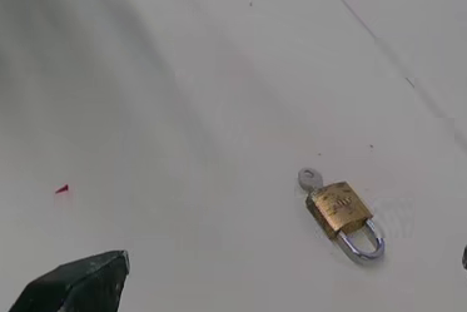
The span of the brass padlock @ [338, 211] along its longest direction is fifty-four millimetres.
